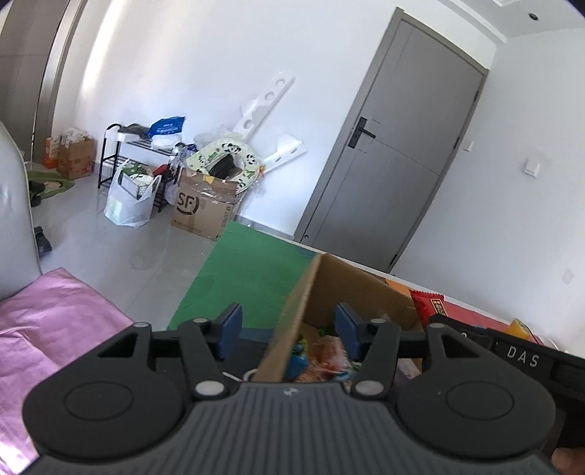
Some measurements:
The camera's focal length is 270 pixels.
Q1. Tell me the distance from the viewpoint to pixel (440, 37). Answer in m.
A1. It's 1.313 m away.

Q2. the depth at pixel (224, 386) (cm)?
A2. That's 6.0 cm.

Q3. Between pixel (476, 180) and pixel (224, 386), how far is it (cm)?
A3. Around 185.4 cm.

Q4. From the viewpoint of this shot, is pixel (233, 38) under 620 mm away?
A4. nope

